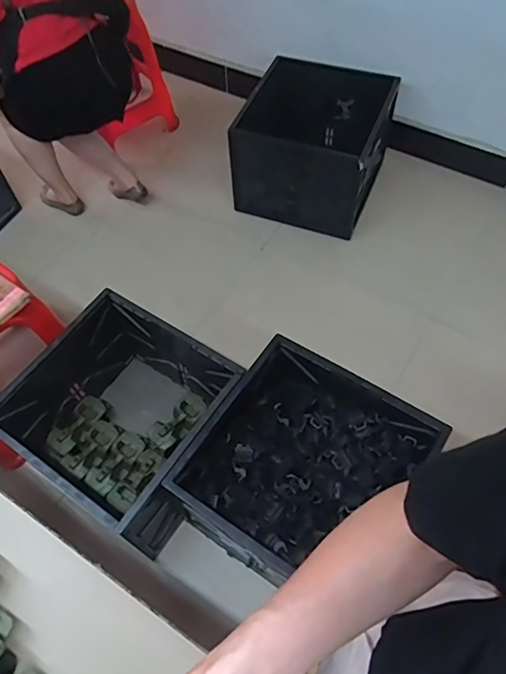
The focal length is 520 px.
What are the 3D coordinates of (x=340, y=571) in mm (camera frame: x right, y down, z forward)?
(60, 163, 359)

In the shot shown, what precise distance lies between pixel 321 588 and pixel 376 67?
5.934 ft

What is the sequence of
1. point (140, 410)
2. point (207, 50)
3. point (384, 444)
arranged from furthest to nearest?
1. point (207, 50)
2. point (140, 410)
3. point (384, 444)

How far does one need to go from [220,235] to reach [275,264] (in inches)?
7.96

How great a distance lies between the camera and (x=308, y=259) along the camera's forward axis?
1.691 m

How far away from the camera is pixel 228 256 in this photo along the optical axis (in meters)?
1.668

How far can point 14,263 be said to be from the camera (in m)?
1.723

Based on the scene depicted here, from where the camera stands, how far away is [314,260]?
1.689m

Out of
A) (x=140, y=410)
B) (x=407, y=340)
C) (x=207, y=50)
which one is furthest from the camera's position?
(x=207, y=50)

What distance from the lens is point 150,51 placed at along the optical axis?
5.884 feet

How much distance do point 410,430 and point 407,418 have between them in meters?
0.032

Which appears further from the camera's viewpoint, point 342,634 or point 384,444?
point 384,444

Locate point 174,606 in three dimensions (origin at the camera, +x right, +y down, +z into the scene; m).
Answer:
(-0.187, 0.640, 1.216)

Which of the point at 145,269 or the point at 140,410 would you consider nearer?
the point at 140,410

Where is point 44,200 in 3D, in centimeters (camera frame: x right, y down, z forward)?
(-72.9, -47.6, 181.1)

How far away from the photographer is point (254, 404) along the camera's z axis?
1252 mm

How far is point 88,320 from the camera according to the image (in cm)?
125.8

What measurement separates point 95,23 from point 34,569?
1262mm

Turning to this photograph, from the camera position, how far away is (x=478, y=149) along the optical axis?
175.1cm

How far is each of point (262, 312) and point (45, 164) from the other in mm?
844

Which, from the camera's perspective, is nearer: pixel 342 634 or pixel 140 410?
pixel 342 634

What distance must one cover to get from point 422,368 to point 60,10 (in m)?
1.354

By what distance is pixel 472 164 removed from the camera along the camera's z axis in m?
1.785
